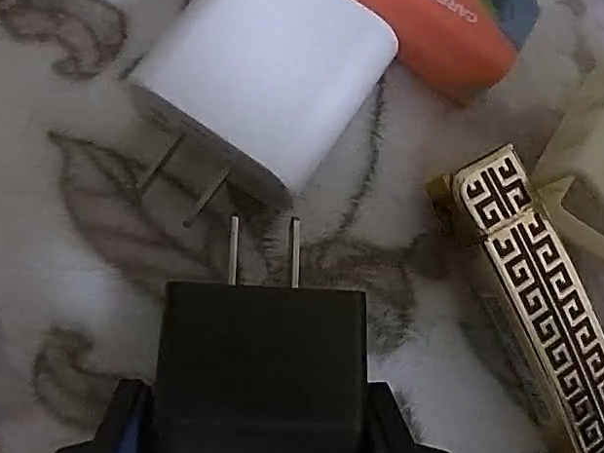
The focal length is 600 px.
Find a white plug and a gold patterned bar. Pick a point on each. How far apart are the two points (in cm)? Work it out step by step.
White plug: pixel (271, 59), depth ≈ 11.2 cm
Gold patterned bar: pixel (525, 280), depth ≈ 12.2 cm
Offset across the image ≈ 7.2 cm
Depth offset = 12.2 − 11.2 = 1.0 cm
Straight-line distance = √(offset across the image² + depth offset²) = √(7.2² + 1.0²) = 7.3 cm
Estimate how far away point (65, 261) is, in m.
0.128
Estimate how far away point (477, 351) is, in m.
0.134
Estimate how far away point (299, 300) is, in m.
0.107
